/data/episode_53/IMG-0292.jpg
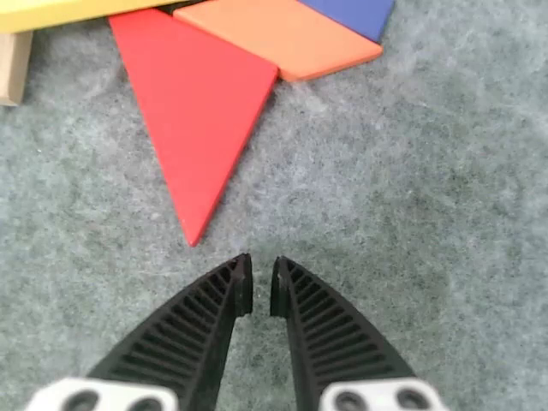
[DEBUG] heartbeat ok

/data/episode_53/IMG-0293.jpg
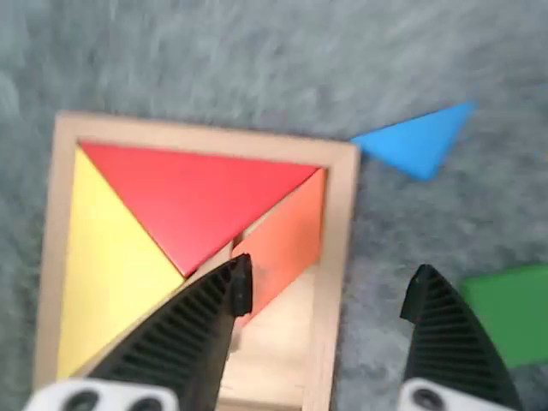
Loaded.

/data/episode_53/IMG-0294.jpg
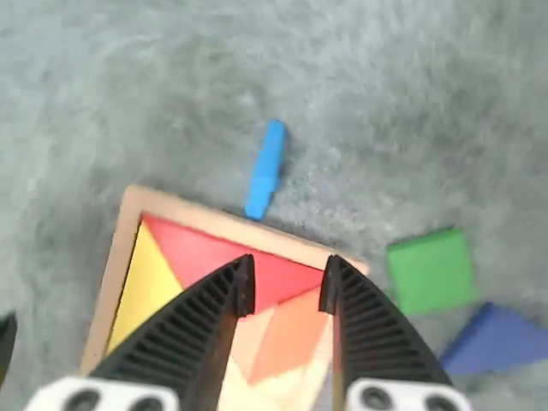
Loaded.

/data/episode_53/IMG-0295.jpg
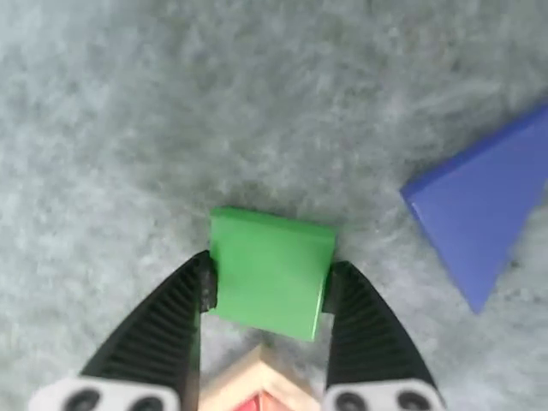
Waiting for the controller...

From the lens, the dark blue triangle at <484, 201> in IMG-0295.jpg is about 10.5 cm away.
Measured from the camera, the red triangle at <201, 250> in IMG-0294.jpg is 18.8 cm away.
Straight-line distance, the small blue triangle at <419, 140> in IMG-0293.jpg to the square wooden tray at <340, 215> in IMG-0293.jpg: 4.1 cm.
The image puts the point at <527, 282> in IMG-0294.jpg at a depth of 19.5 cm.
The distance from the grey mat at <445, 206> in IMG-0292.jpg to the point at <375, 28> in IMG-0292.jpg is 7.2 cm.
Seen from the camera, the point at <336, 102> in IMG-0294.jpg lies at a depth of 17.8 cm.
